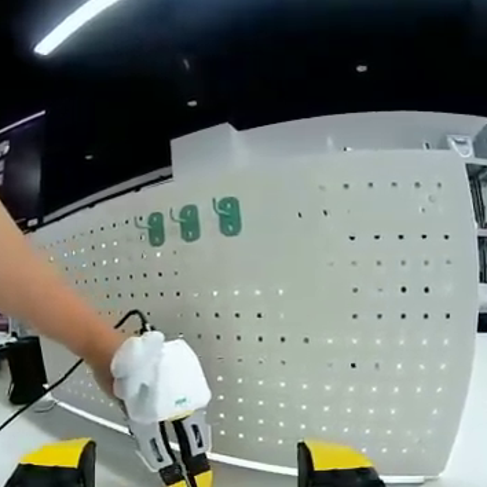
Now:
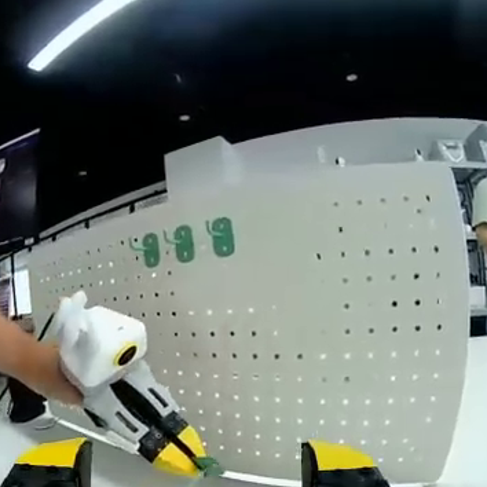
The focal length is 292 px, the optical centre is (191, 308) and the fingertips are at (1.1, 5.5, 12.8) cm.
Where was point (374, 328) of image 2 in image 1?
[383, 313]
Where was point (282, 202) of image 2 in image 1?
[291, 183]
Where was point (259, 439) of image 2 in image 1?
[262, 424]
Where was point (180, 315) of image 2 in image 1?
[185, 296]
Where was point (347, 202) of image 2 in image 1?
[357, 185]
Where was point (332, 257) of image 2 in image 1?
[340, 240]
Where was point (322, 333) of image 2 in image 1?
[329, 317]
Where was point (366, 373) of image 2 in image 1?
[373, 360]
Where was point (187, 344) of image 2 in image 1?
[191, 325]
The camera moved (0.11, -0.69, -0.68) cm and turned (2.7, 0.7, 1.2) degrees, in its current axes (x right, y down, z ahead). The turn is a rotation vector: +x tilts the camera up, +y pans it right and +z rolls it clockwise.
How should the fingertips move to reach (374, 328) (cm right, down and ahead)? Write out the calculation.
Same point in image 1: (383, 313)
Lens distortion: too large to triangulate
Depth by eye ≈ 25.1 cm
Right of the camera ≈ 18.4 cm
Down from the camera ≈ 2.0 cm
Offset = (right, down, depth) − fingertips = (18.4, 2.0, 25.1) − (1.1, 5.5, 12.8) = (17.3, -3.5, 12.3) cm
Would the fingertips close on that exact spot? no
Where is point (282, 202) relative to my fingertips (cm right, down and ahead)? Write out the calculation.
Same point in image 1: (291, 183)
Lens distortion: too large to triangulate
Depth by eye ≈ 28.4 cm
Right of the camera ≈ 9.6 cm
Down from the camera ≈ -11.1 cm
Offset = (right, down, depth) − fingertips = (9.6, -11.1, 28.4) − (1.1, 5.5, 12.8) = (8.5, -16.6, 15.6) cm
Would the fingertips close on that exact spot? no
